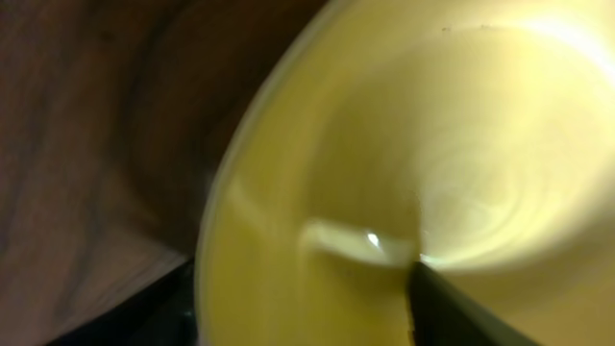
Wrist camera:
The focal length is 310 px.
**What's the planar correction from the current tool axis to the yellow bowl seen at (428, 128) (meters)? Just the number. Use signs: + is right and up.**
0.032, 0.048

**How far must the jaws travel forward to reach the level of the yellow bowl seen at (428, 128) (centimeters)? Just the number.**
0.6

